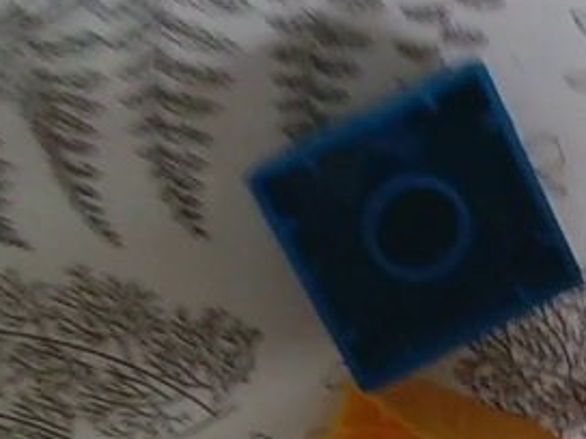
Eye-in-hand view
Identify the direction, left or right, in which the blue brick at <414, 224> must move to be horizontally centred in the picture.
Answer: Left
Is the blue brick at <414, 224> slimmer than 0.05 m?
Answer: Yes
